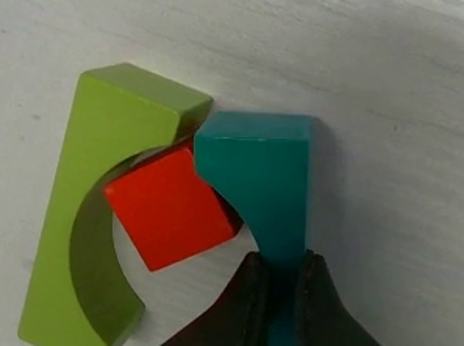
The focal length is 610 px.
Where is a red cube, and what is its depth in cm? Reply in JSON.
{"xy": [169, 209], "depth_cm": 13.9}
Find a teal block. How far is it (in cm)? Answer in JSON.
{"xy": [260, 170], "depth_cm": 13.1}
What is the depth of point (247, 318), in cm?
10.1
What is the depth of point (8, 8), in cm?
15.9
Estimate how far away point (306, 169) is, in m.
0.13
